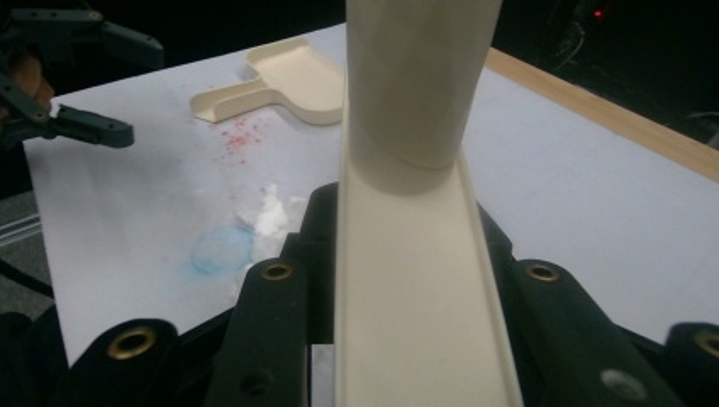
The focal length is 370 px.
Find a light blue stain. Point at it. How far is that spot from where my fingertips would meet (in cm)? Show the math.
Where the fingertips would meet: at (388, 224), depth ≈ 11.2 cm
Light blue stain: at (222, 246), depth ≈ 27.0 cm
Ahead = object depth − fingertip depth = 27.0 − 11.2 = 15.8 cm
Right of the fingertips ≈ -10.8 cm
Down from the fingertips ≈ 2.5 cm
Straight-line distance = √(ahead² + right² + down²) = √(15.8² + (-10.8)² + 2.5²) = 19.3 cm
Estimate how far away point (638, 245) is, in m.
0.283
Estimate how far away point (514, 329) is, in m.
0.070
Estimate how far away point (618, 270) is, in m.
0.266
